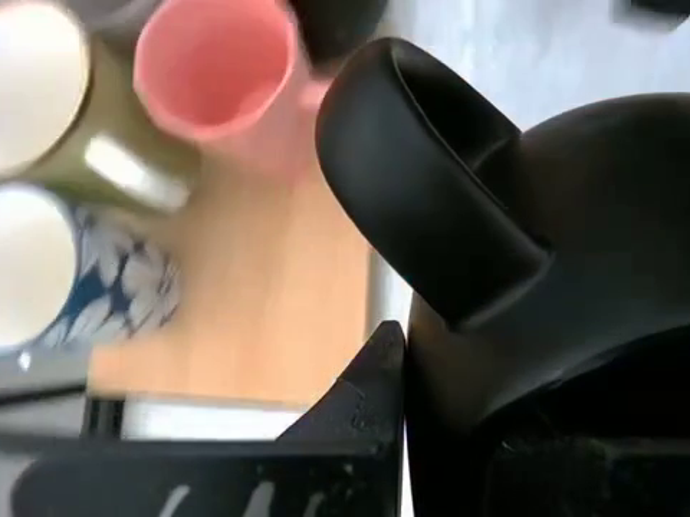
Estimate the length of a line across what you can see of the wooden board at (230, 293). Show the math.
Actual span ≈ 15.4 cm
Endpoints: (224, 398), (239, 173)
Span in the image = √((239 − 224)² + (398 − 173)²) = 225 px
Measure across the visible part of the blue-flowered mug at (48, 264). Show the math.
Actual span ≈ 7.9 cm
Endpoints: (39, 189), (58, 347)
Span in the image = √((58 − 39)² + (347 − 189)²) = 159 px
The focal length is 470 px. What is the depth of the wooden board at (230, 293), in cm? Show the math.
Depth = focal length × actual span ÷ span in the image = 470 × 15.4 ÷ 225 = 32.2 cm
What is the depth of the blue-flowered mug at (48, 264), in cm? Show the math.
Depth = focal length × actual span ÷ span in the image = 470 × 7.9 ÷ 159 = 23.4 cm
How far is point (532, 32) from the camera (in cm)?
36.7
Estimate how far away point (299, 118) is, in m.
0.252
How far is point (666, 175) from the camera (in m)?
0.072
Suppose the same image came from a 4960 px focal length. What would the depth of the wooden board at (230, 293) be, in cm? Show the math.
Depth = focal length × actual span ÷ span in the image = 4960 × 15.4 ÷ 225 = 339.5 cm
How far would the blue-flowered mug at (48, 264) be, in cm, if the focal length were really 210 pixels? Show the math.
Depth = focal length × actual span ÷ span in the image = 210 × 7.9 ÷ 159 = 10.4 cm
